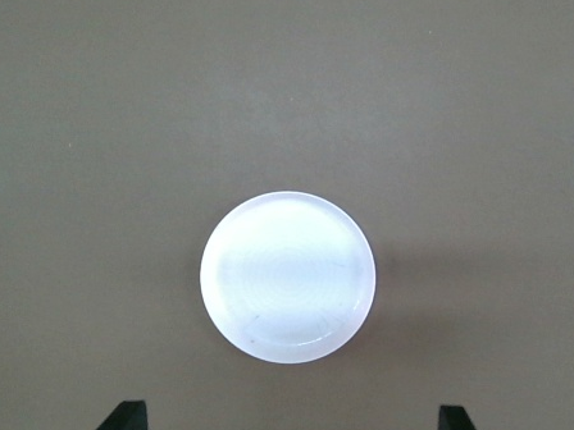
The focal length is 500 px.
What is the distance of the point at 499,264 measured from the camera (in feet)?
1.70

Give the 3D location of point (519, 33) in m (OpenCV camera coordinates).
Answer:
(0.242, -0.189, 0.502)

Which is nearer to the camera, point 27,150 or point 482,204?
point 482,204

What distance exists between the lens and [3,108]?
550 millimetres

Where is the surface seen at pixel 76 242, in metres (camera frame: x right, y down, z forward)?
(-0.226, 0.030, 0.553)

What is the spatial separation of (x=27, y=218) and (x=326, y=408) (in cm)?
38.5

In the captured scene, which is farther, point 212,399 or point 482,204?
point 212,399

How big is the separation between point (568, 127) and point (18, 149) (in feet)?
1.91

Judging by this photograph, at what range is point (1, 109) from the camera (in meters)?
0.55

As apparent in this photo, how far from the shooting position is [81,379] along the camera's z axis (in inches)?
22.12

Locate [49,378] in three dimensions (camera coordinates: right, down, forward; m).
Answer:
(-0.263, 0.182, 0.565)

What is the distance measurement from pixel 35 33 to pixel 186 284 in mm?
304

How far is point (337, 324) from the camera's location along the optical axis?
528 millimetres

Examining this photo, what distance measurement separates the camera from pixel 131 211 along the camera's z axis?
1.790ft

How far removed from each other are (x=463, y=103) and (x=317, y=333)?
29.0 cm

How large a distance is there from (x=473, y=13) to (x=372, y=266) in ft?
0.93

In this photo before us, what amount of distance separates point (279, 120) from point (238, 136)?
4.6 centimetres

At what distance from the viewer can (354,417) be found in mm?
539

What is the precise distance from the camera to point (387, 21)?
0.51 metres

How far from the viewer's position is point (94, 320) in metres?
0.56
